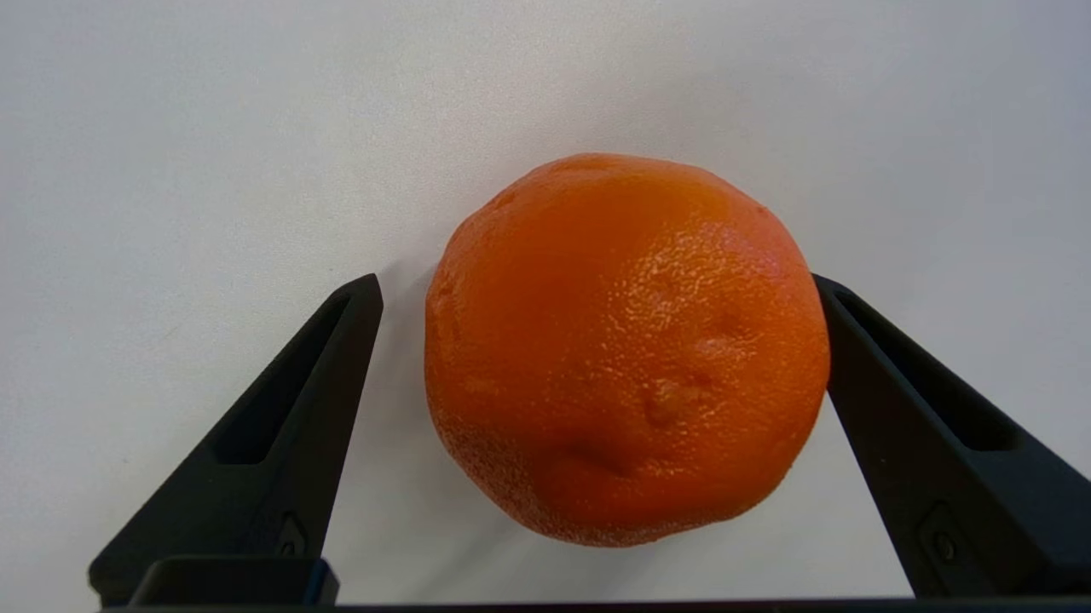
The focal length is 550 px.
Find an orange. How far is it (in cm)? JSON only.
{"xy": [626, 346], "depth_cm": 7.5}
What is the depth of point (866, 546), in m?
0.18
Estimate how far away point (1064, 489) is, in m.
0.07
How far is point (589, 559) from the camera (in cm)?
16.3
